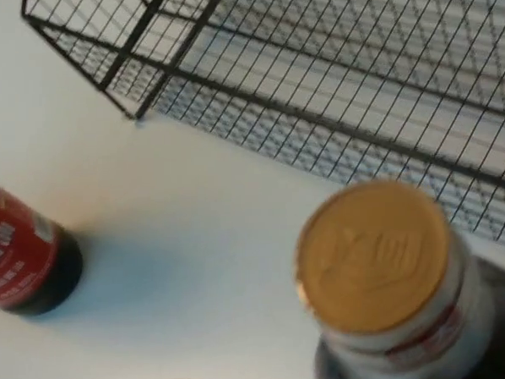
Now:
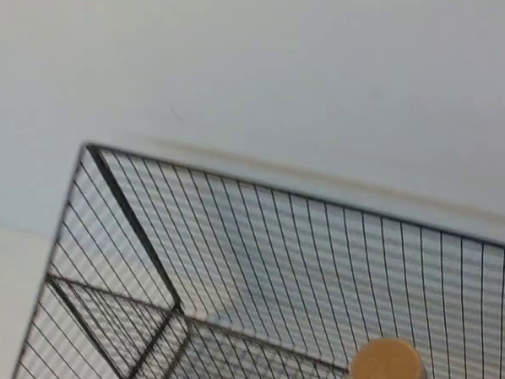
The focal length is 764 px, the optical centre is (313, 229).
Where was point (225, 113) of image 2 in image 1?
out of view
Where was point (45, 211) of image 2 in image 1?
out of view
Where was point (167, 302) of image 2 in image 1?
out of view
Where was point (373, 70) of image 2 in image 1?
out of view
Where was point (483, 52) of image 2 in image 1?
out of view
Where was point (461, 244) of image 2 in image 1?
out of view
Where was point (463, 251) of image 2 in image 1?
out of view
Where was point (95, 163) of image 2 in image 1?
out of view
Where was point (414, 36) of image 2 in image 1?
out of view
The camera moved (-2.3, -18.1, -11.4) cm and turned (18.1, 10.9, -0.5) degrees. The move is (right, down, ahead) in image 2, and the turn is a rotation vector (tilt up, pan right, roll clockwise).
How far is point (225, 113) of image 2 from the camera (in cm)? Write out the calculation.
Same point in image 1: out of view, so can't triangulate
Depth ~ 55.3 cm
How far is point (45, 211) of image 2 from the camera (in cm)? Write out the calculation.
Same point in image 1: out of view, so can't triangulate
Depth ~ 81.4 cm
